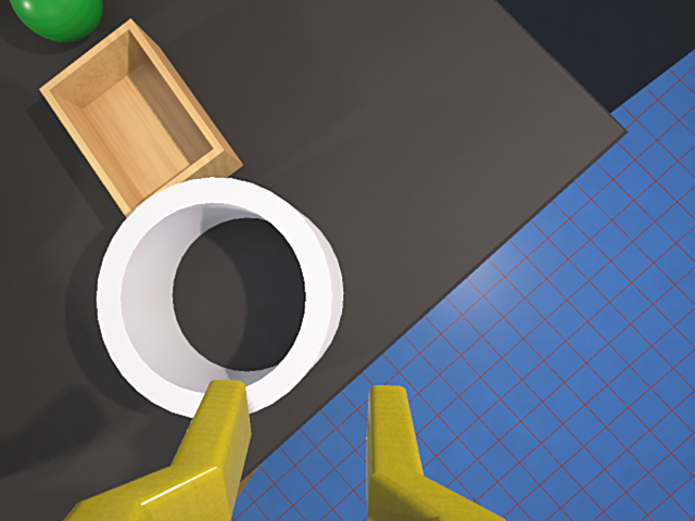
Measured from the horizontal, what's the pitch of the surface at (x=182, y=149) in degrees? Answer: 0°.
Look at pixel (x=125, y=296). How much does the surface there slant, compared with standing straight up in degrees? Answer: 2°.
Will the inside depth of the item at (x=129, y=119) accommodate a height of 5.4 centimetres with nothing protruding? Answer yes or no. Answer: No.
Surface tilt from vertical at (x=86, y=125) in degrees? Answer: 0°.
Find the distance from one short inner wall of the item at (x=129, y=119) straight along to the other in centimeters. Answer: 6.9 centimetres.
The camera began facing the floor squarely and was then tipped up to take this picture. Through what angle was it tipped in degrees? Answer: 5°.
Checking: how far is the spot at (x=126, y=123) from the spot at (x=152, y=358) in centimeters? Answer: 12.3 centimetres.
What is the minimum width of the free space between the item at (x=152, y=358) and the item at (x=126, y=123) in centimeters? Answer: 0.6 centimetres.
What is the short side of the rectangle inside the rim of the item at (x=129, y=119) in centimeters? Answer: 4.7 centimetres.
